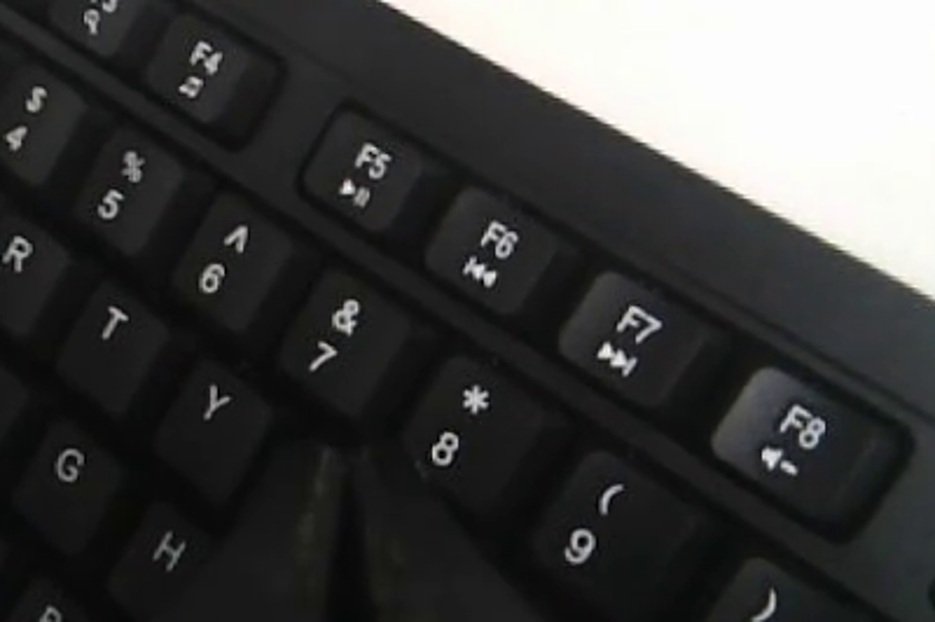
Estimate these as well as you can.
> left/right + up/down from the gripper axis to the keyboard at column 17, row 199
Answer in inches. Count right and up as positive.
-1.8, 0.9
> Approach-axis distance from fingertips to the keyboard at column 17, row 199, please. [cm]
6.0
